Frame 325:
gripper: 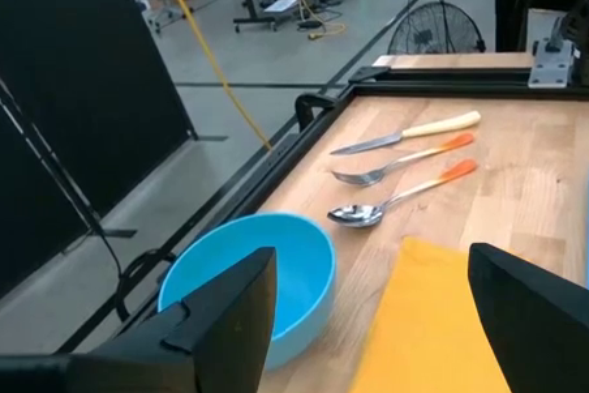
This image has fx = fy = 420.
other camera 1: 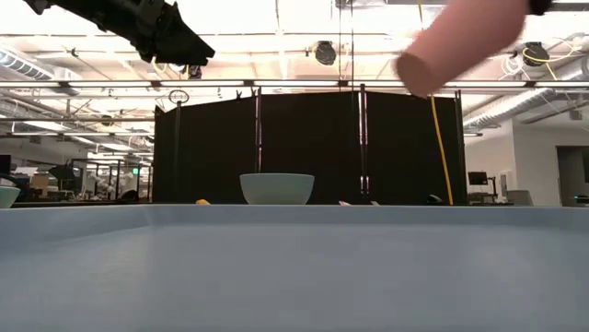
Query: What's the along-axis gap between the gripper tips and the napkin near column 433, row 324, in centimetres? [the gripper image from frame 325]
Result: 19.1
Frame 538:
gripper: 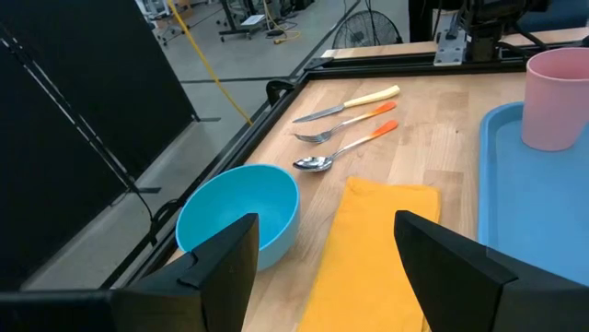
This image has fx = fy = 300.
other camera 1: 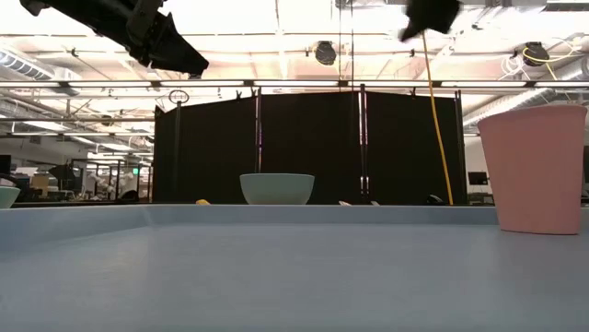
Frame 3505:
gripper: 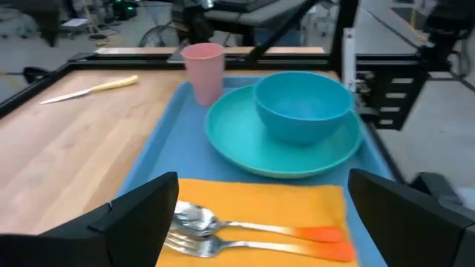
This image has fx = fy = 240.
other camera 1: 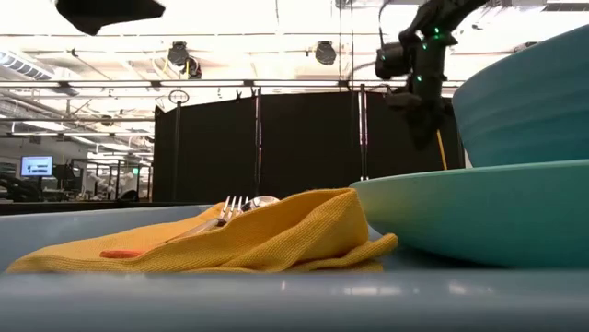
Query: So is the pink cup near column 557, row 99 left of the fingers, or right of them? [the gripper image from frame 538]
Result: right
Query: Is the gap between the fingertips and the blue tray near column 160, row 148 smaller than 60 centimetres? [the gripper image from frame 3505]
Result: yes
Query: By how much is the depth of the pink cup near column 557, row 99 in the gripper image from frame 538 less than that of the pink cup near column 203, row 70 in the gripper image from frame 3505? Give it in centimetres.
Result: 11.6
